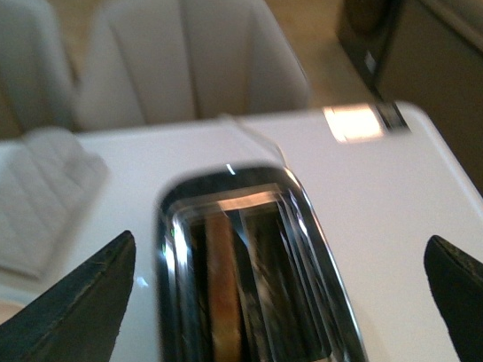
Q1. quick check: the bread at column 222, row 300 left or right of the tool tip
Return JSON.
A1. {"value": "left"}

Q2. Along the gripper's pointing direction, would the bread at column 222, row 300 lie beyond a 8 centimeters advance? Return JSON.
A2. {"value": true}

